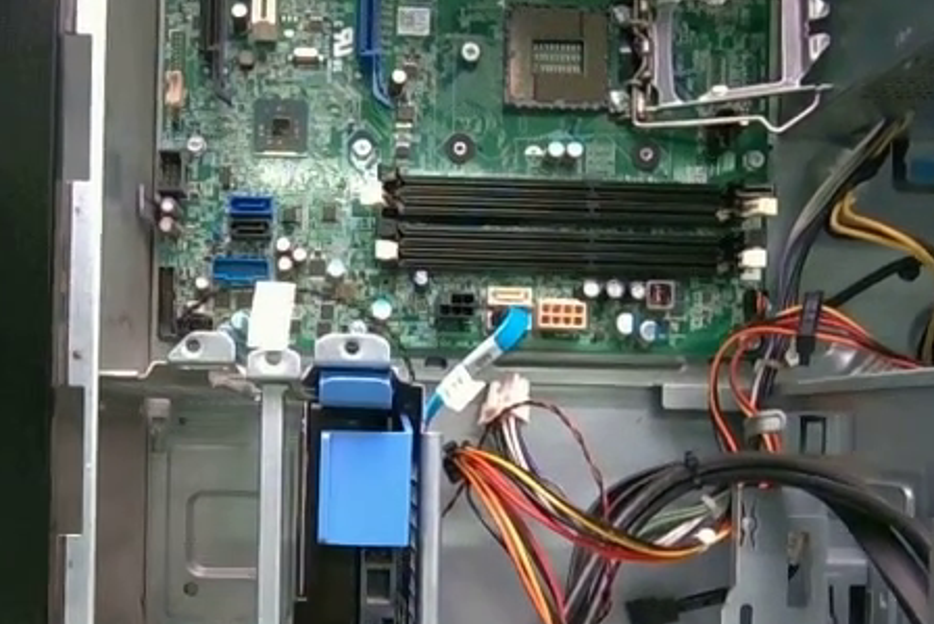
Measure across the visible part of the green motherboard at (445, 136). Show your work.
Physical size ≈ 24.0 cm
Edges: (161, 136), (766, 136)
Size in the image = 766 - 161 = 605 px
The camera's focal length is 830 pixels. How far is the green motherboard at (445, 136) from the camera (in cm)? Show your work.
Depth = focal length * physical size / size in the image = 830 * 24.0 / 605 = 32.9 cm
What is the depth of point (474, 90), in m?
0.326
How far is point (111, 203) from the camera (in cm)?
27.6
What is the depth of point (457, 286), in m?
0.325
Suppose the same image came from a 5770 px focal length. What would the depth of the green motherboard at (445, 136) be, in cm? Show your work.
Depth = focal length * physical size / size in the image = 5770 * 24.0 / 605 = 228.9 cm
